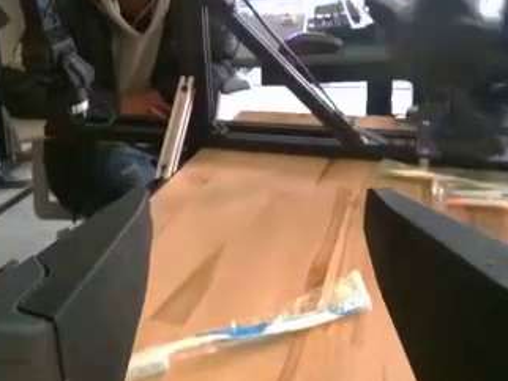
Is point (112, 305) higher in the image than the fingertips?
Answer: no
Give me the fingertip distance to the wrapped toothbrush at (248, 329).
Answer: 305 millimeters
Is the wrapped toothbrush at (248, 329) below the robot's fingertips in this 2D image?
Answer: yes
